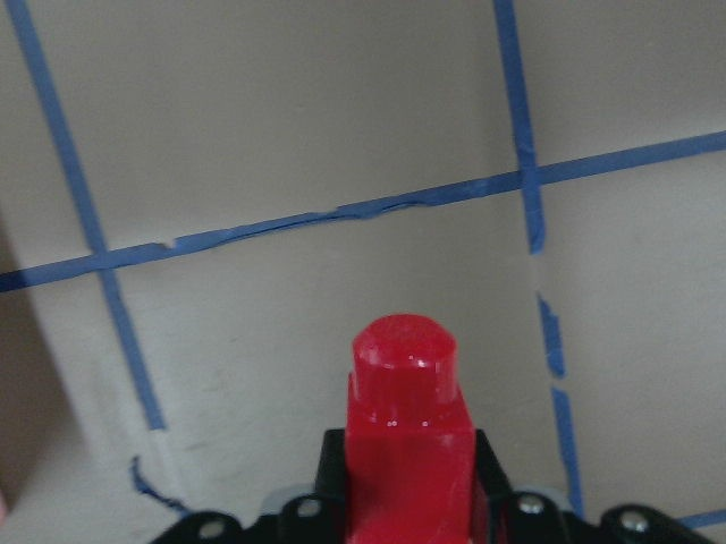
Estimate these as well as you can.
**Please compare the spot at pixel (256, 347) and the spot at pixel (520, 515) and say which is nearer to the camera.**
spot at pixel (520, 515)

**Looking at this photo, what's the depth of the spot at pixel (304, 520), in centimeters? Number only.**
10.8

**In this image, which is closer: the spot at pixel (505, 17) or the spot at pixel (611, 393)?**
spot at pixel (505, 17)

